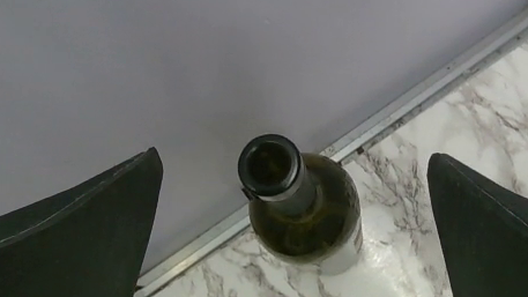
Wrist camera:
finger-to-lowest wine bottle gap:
137 mm
